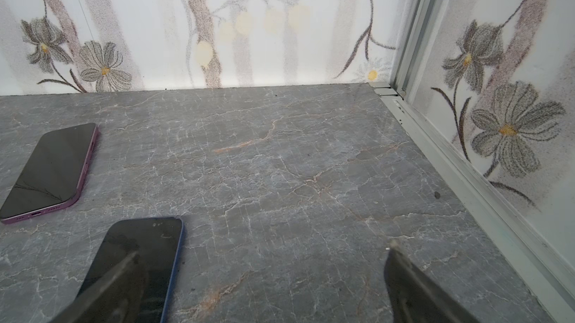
**Judged from the camera's view, is the sentence 'the purple-edged phone near (50, 171) is not on the gripper's left' true or false?**
False.

**As the wrist camera sees it, which direction, right or left, takes the gripper away from contact with the purple-edged phone near (50, 171)?**
Right.

**Cropping away the upper part of the picture bit by bit, which of the blue-edged phone near (153, 249) or the purple-edged phone near (50, 171) is the last to remain?**
The blue-edged phone.

